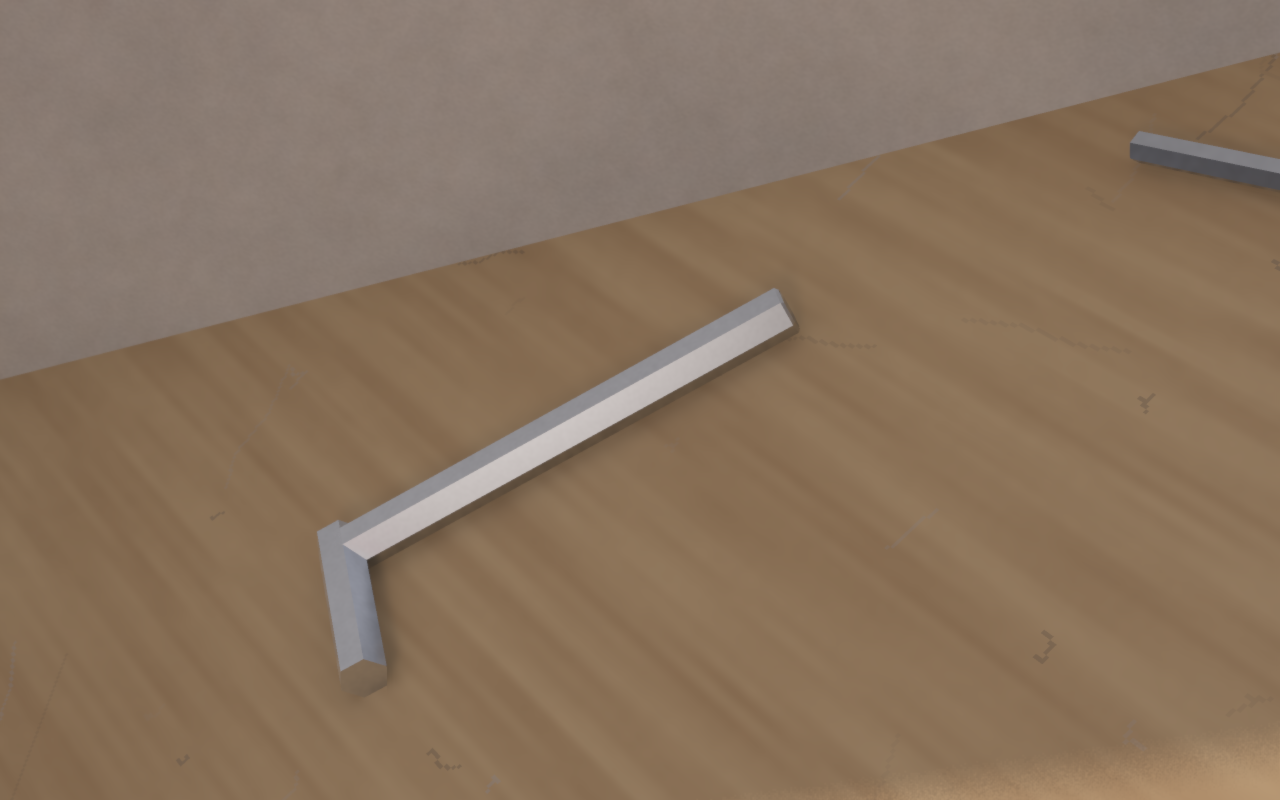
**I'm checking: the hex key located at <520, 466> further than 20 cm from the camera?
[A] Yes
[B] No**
[A]

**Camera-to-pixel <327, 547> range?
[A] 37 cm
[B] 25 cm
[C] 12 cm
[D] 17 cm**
[A]

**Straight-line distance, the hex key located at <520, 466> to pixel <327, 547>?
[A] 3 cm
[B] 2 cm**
[A]

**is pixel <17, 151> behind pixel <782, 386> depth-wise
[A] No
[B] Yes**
[B]

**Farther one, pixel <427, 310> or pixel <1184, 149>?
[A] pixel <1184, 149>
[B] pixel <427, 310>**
[B]

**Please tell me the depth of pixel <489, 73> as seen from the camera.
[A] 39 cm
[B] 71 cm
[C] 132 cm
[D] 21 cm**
[A]

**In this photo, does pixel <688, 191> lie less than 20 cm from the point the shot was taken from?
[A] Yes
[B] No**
[B]

